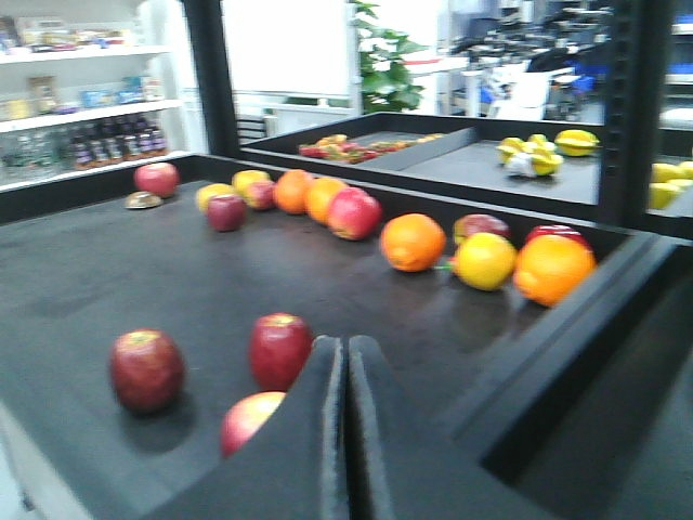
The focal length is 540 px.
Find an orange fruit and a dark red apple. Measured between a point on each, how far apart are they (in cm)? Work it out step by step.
Orange fruit: at (413, 238), depth ≈ 81.3 cm
Dark red apple: at (147, 365), depth ≈ 52.1 cm
Offset across the image ≈ 31.9 cm
Depth offset = 81.3 - 52.1 = 29.2 cm
Total distance = √(offset across the image² + depth offset²) = √(31.9² + 29.2²) = 43.2 cm
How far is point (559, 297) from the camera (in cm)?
69.2
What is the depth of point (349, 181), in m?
1.129
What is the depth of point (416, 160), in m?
1.526
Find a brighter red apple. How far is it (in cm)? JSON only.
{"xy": [251, 412], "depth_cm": 43.7}
